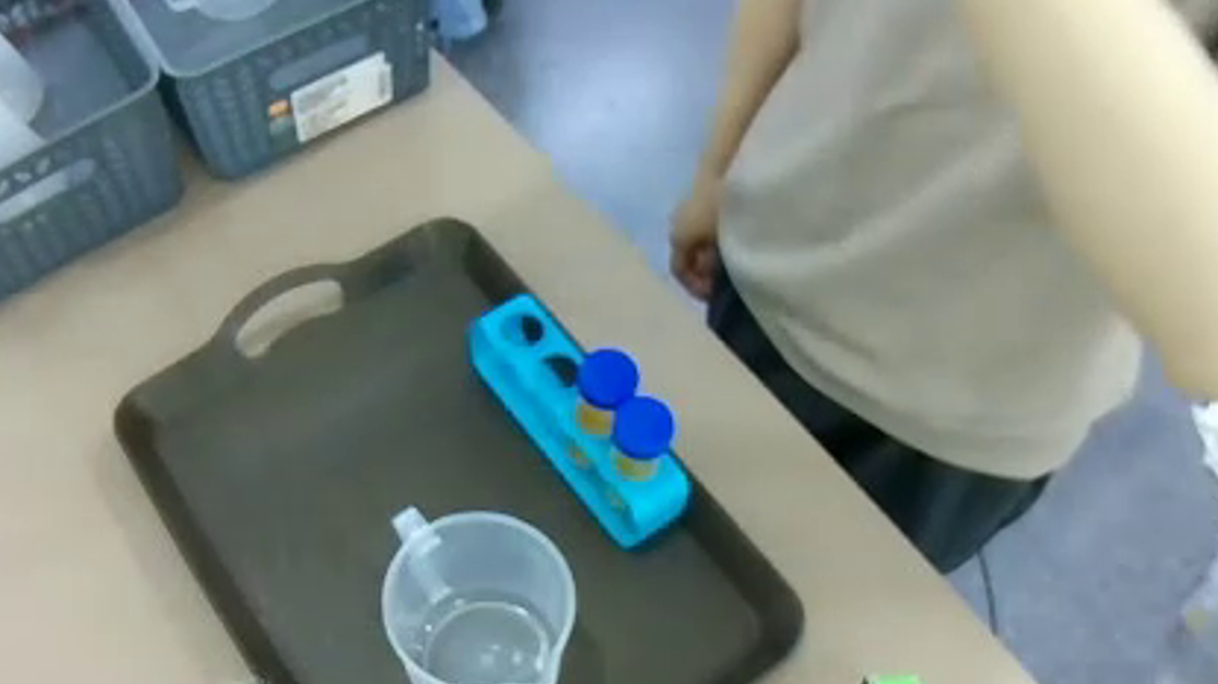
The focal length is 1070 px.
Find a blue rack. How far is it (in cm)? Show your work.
Location: (529, 359)
Opposite edges: (490, 311), (665, 525)
Apparent size = sqrt((665 - 490)^2 + (525 - 311)^2) = 276 px
Physical size ≈ 17.3 cm
Depth = focal length * physical size / apparent size = 1070 * 17.3 / 276 = 67.1 cm
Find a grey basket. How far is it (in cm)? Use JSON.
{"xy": [333, 51], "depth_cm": 75.5}
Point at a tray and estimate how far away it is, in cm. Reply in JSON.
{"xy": [274, 453], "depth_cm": 68.3}
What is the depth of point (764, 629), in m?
0.626
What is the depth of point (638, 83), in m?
2.155
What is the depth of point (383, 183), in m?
0.805
